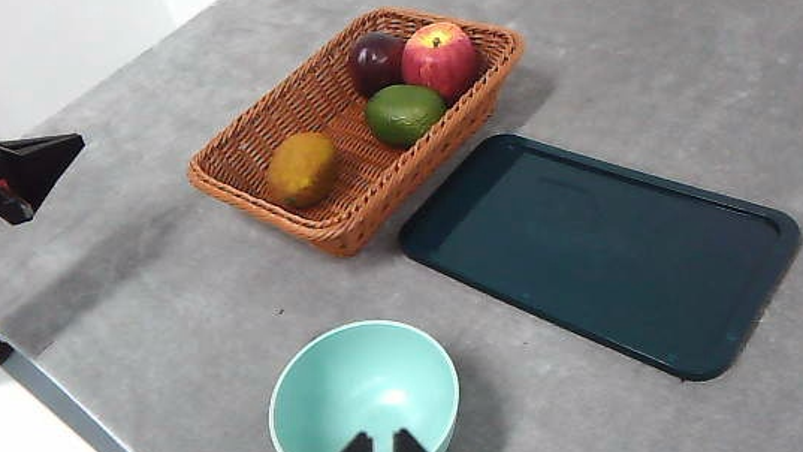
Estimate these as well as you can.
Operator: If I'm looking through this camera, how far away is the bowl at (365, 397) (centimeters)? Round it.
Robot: 47 centimeters
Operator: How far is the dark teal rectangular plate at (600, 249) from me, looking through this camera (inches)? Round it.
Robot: 20 inches
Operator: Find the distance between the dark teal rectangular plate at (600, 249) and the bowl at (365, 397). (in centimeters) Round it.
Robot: 21 centimeters
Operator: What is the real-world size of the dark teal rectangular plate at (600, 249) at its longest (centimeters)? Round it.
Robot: 27 centimeters
